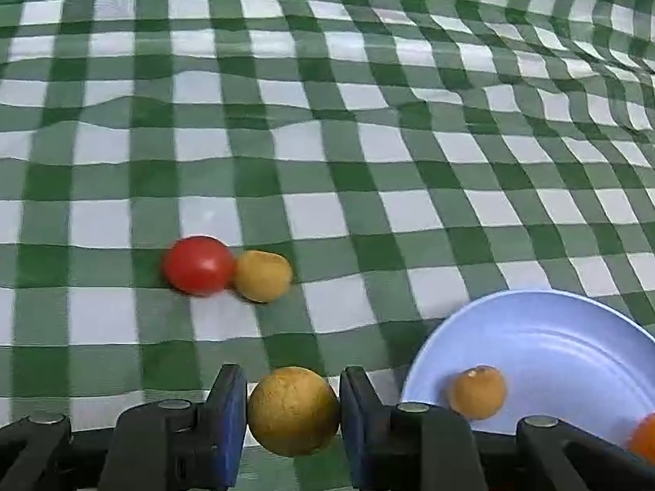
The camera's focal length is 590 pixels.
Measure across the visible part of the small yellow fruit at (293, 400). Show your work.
Actual size ≈ 2.2 cm
Edge pixels: (293, 367), (293, 457)
Size in pixels = 457 - 367 = 90 px
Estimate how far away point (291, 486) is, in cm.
23.3
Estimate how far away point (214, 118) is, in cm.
37.5
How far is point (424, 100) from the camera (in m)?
0.44
